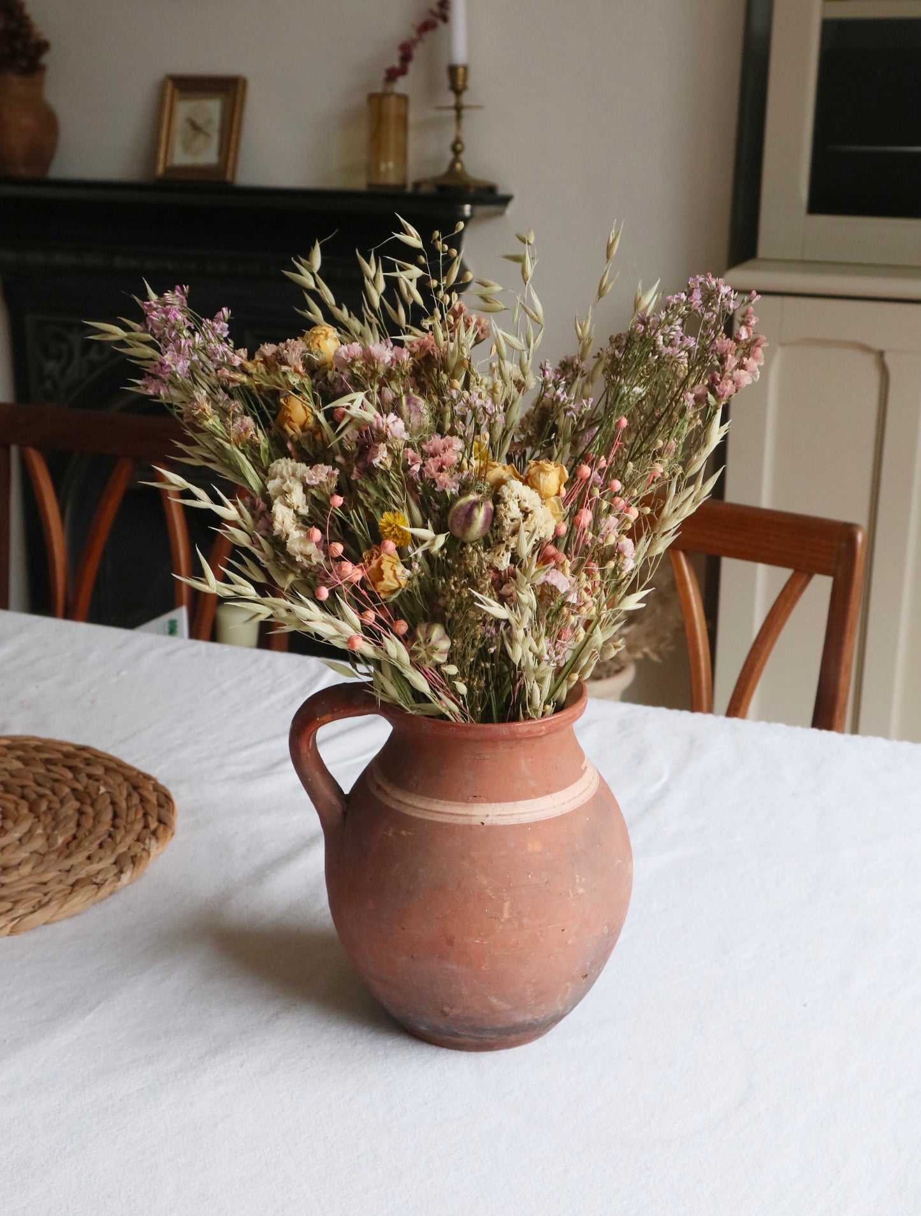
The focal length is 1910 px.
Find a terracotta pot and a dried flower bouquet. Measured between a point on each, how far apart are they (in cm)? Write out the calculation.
Terracotta pot: pixel (469, 867), depth: about 126.1 cm
Dried flower bouquet: pixel (452, 470), depth: about 121.1 cm
Offset across the image: about 25.9 cm
Depth offset = 126.1 - 121.1 = 5.0 cm
Straight-line distance = sqrt(offset across the image^2 + depth offset^2) = sqrt(25.9^2 + 5.0^2) = 26.4 cm
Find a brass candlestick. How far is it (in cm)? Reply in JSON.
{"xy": [457, 166], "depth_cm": 254.7}
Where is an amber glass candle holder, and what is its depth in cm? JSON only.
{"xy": [388, 140], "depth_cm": 256.7}
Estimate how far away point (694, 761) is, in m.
1.607
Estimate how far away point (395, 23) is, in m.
2.581
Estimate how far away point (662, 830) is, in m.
1.518
